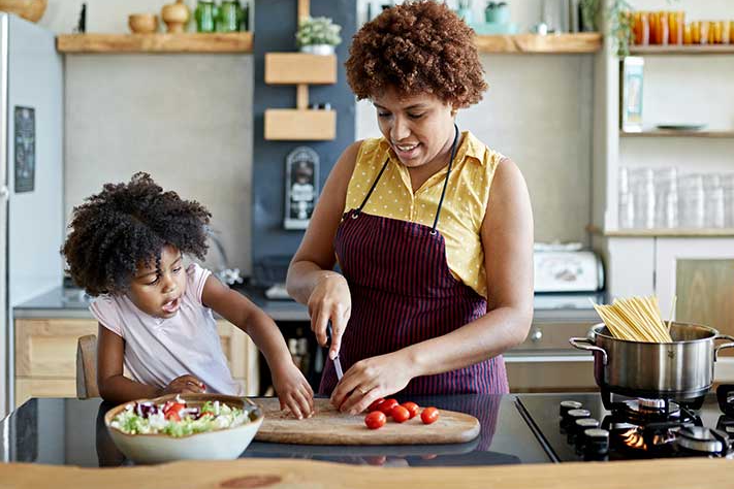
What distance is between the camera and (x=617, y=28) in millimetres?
4326

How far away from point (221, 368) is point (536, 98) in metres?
2.74

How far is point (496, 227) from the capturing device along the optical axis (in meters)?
2.22

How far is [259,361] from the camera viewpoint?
427cm

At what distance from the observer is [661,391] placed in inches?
73.3

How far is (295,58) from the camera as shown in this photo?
435 centimetres

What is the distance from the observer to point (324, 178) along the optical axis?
14.9 ft

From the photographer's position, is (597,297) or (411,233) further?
(597,297)

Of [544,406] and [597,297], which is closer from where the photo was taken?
[544,406]

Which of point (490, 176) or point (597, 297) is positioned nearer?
point (490, 176)

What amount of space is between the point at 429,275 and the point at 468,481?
0.89m

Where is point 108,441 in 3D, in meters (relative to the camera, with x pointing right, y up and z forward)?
(-0.45, -0.34, 1.81)

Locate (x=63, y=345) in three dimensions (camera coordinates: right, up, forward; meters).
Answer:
(-1.18, -0.39, 4.01)

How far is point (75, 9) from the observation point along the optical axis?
462 centimetres

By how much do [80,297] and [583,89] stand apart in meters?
2.41

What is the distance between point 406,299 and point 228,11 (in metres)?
2.57

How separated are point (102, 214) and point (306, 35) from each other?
229 cm

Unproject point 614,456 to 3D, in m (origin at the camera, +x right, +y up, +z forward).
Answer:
(0.41, -0.35, 1.72)

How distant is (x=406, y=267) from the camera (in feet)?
7.45

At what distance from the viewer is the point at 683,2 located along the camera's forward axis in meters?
4.61

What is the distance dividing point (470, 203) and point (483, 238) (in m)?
0.08
